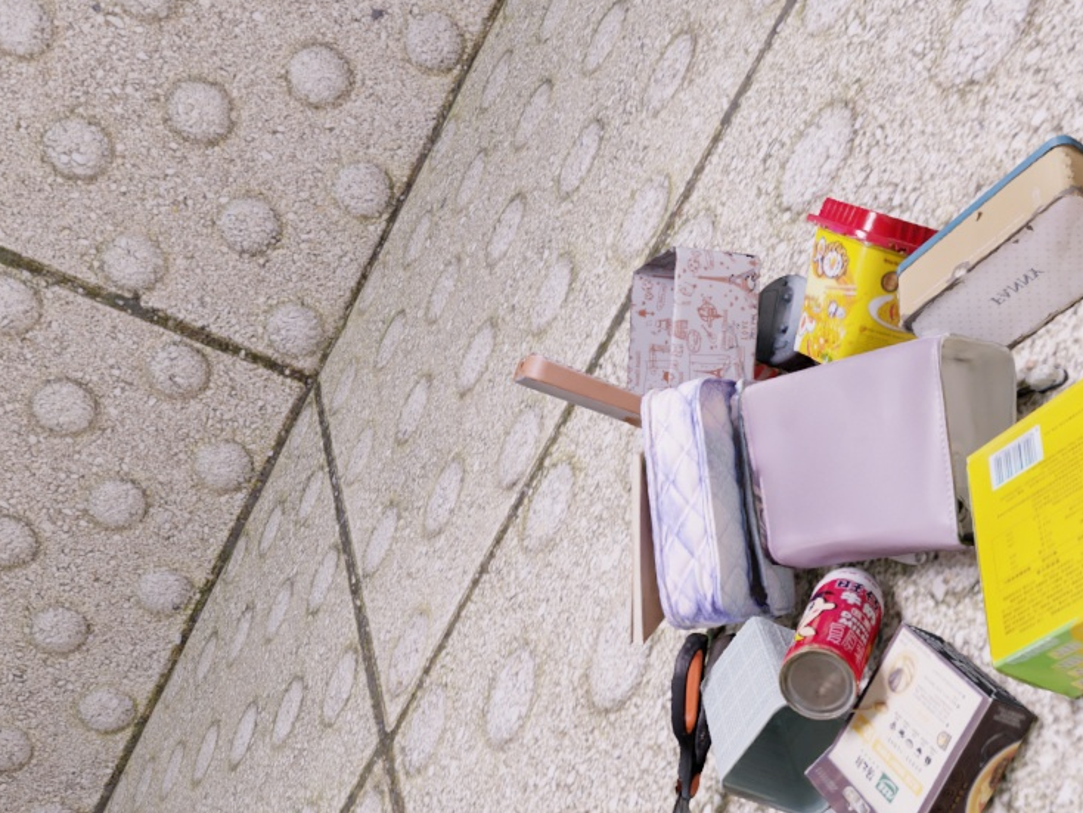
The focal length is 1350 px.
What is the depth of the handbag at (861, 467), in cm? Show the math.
Edges: (742, 420), (1016, 420)
True span: about 19.5 cm
Apparent span = 1016 - 742 = 274 px
Distance from the camera = focal length * true span / apparent span = 1350 * 19.5 / 274 = 96.1 cm
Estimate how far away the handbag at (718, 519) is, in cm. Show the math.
Edges: (691, 379), (733, 625)
True span: about 19.4 cm
Apparent span = sqrt((733 - 691)^2 + (625 - 379)^2) = 250 px
Distance from the camera = focal length * true span / apparent span = 1350 * 19.4 / 250 = 104.8 cm
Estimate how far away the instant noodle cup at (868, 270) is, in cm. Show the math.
Edges: (829, 198), (829, 362)
True span: about 13.0 cm
Apparent span = 362 - 198 = 164 px
Distance from the camera = focal length * true span / apparent span = 1350 * 13.0 / 164 = 107.0 cm
